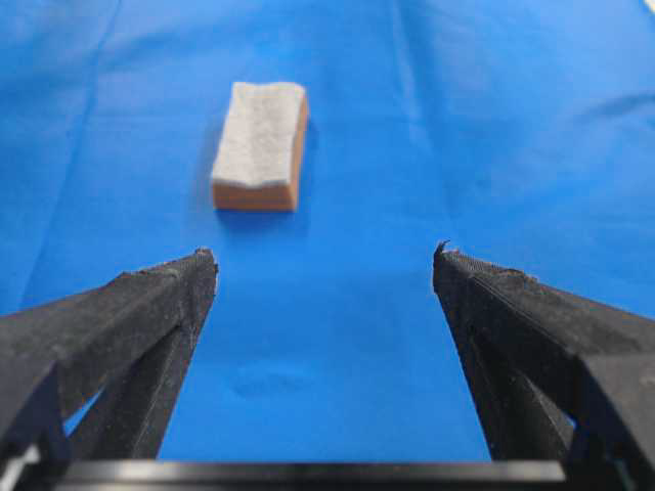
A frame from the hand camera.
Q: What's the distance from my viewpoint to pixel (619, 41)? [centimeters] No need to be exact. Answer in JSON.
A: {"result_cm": 56}
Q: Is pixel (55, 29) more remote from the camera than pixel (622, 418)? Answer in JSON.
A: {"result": true}
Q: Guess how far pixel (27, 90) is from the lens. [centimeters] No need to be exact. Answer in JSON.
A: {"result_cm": 55}
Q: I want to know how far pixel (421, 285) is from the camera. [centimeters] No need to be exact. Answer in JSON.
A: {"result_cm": 41}
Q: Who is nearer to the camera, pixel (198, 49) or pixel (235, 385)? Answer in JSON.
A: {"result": "pixel (235, 385)"}
